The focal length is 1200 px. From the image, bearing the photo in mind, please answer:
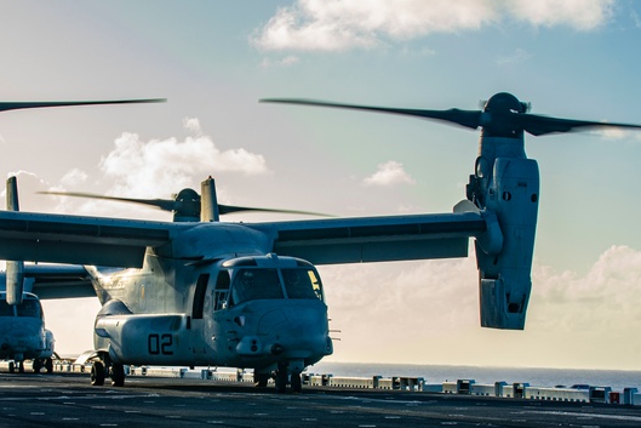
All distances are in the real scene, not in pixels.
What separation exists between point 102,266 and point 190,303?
6.23m

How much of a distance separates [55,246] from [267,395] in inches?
433

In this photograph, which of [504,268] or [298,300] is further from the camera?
[504,268]

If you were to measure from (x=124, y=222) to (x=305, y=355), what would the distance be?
8.54 m

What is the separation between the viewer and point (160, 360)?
36.4m

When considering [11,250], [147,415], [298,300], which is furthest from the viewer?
[11,250]

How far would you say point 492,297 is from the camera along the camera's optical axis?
39.4 meters

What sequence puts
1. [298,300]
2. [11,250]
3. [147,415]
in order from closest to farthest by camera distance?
1. [147,415]
2. [298,300]
3. [11,250]

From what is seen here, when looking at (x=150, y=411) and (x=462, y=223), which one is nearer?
(x=150, y=411)

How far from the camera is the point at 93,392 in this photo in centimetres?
3334

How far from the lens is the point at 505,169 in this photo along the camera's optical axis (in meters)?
39.1

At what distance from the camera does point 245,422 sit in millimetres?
19691

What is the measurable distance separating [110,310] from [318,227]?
7570 millimetres

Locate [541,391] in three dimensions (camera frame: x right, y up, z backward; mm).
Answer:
(7827, -6316, -43360)

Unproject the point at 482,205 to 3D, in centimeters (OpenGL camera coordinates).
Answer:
(528, 26, -3999)

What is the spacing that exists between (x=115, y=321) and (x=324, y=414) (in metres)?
17.4

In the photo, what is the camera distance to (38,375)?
5900 centimetres

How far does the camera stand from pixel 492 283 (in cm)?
3953

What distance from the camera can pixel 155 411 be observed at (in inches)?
907

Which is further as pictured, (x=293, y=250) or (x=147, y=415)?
(x=293, y=250)

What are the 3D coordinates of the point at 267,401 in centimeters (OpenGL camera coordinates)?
(-123, -436, -2772)

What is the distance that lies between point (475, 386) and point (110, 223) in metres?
15.5

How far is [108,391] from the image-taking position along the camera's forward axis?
34.8m
